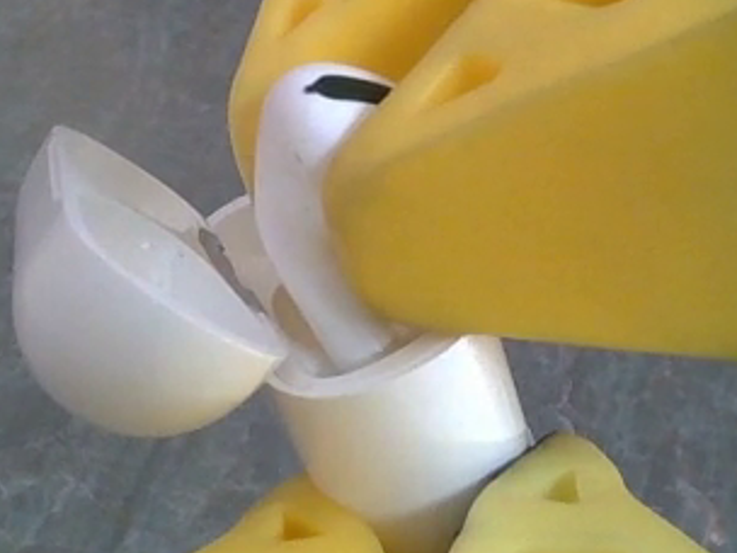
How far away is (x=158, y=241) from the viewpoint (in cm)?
8.1

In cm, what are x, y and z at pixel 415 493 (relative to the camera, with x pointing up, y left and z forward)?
(-1.8, -0.4, 8.2)

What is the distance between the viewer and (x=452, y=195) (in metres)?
0.071

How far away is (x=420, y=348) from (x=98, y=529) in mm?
347

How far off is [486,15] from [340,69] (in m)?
0.014

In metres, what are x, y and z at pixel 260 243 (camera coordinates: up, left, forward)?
(0.003, 0.010, 0.086)

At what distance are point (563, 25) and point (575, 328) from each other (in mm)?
24

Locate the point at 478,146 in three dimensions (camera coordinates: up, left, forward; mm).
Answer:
(9, -8, 68)

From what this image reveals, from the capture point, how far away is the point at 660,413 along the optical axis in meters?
0.499

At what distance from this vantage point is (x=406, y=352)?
8.2 centimetres

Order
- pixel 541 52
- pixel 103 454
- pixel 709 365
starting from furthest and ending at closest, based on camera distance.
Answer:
pixel 709 365 → pixel 103 454 → pixel 541 52

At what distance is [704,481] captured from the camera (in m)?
0.471

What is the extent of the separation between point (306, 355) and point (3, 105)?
1.840 ft

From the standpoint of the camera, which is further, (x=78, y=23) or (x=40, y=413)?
(x=78, y=23)

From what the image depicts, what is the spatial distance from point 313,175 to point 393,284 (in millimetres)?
11

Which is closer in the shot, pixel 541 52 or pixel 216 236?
pixel 541 52

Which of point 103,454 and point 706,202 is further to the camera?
point 103,454

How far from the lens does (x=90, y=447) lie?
0.424 metres

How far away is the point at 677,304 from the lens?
0.074 meters

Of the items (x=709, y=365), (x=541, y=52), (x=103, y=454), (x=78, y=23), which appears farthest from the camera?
(x=78, y=23)

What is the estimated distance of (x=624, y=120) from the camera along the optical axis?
0.065m

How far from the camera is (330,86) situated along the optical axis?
0.079m
